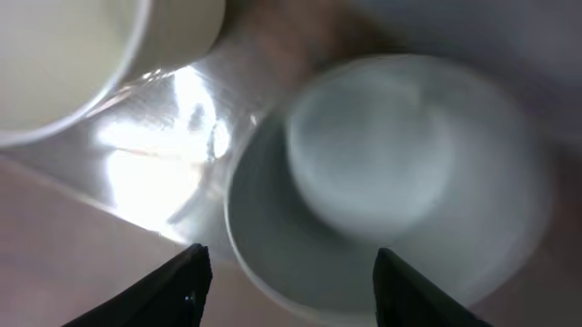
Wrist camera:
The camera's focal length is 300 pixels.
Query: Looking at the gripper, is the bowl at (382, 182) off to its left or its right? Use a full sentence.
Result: Relative to the end effector, the bowl at (382, 182) falls on the right.
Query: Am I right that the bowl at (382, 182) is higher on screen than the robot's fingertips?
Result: Yes.
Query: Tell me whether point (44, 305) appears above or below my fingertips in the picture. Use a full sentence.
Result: In the picture, point (44, 305) is below the fingertips.
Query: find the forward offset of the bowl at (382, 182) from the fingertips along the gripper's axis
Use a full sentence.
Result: Along the gripper's pointing direction, the bowl at (382, 182) lies ahead of the fingertips by 8 centimeters.
